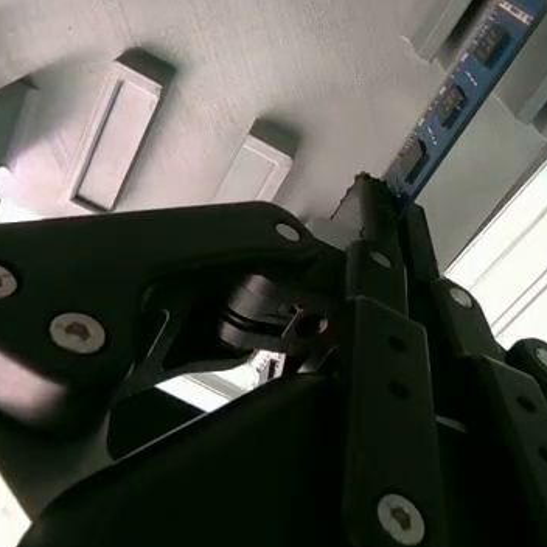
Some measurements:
1. Please estimate the real-world length of the grey block at (139, 78), taking its longest visible dimension. Report lengths in inches. A rough figure will do. Tell me briefly.
In real life, the grey block at (139, 78) is about 2 in long.
